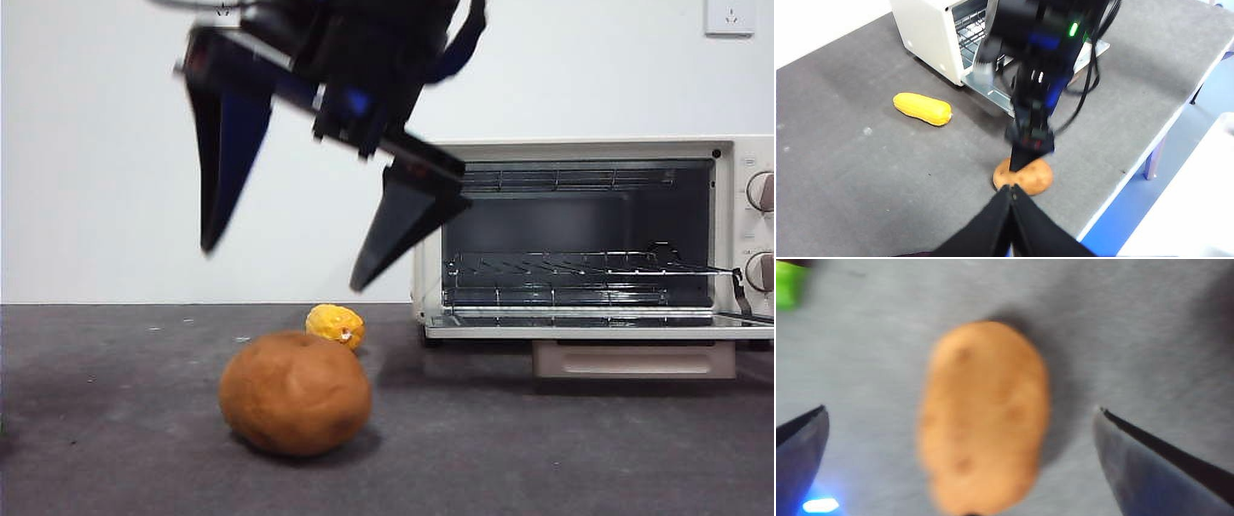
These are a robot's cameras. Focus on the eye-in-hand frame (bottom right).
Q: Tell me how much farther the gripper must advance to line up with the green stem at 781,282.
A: 127 mm
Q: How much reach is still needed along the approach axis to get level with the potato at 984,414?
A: 41 mm
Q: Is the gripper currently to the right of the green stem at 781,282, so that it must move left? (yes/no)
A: yes
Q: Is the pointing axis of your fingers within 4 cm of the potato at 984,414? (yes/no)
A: yes
